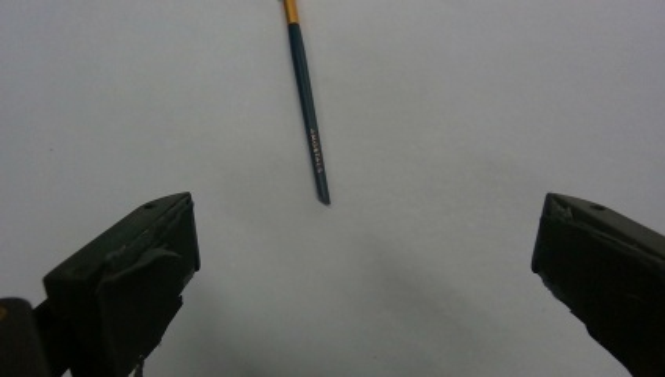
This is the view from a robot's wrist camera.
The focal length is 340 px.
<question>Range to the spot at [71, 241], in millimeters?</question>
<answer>Roughly 165 millimeters from the viewpoint.</answer>
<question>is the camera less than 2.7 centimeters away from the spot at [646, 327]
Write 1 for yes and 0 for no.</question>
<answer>0</answer>
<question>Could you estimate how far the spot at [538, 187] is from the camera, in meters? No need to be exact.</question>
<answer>Somewhere near 0.16 meters.</answer>
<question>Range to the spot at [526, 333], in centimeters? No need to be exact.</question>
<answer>I'd estimate 14 centimeters.</answer>
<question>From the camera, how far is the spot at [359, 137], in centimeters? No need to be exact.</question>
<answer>Close to 18 centimeters.</answer>
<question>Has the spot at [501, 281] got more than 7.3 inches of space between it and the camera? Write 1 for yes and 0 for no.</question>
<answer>0</answer>
